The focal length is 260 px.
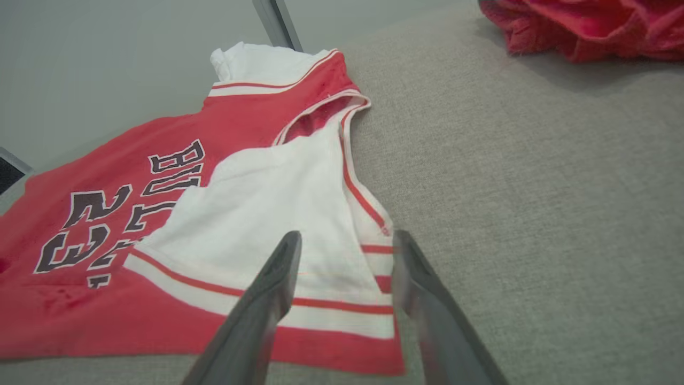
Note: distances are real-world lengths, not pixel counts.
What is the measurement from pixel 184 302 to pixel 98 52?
851mm

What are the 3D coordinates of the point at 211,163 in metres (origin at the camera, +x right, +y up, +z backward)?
(-0.102, 0.039, -0.209)

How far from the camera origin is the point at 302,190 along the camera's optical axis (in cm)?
14.6

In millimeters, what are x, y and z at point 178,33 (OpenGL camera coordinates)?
(-386, 429, -616)

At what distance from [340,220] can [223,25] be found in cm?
71.0

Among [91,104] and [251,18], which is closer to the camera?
[251,18]

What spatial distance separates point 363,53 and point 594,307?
0.941ft

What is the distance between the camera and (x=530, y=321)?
3.89 inches

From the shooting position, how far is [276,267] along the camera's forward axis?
0.087 m

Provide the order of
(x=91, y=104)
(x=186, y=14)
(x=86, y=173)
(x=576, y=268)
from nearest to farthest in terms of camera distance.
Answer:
1. (x=576, y=268)
2. (x=86, y=173)
3. (x=186, y=14)
4. (x=91, y=104)

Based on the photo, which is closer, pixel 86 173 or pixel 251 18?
pixel 86 173

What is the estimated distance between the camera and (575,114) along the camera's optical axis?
14.4 centimetres

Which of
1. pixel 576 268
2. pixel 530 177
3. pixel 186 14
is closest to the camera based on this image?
pixel 576 268

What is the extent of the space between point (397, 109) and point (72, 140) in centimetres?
110.2

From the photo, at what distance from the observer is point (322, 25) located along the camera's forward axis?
61.4 centimetres

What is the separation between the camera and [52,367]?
0.152m

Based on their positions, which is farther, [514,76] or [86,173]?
[86,173]

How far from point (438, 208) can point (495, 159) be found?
4.4 cm

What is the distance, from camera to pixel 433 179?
14.4cm

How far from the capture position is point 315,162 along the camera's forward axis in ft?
0.502

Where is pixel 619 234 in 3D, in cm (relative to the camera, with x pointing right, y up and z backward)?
(11.7, -0.9, -10.4)

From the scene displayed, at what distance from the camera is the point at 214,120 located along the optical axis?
9.62 inches

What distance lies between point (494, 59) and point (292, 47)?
1.934ft
